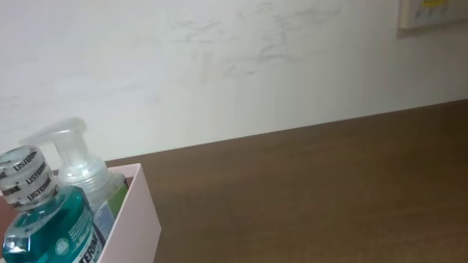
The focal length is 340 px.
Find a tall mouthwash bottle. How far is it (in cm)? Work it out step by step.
Pixel: (52, 243)
Edges: (4, 238), (89, 208)
Apparent span = sqrt((89 - 4)^2 + (238 - 208)^2) = 90 px
True span ≈ 5.9 cm
Distance = focal length * true span / apparent span = 340 * 5.9 / 90 = 22.3 cm
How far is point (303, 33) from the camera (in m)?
0.551
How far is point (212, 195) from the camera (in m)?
0.468
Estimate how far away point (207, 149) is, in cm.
61.0
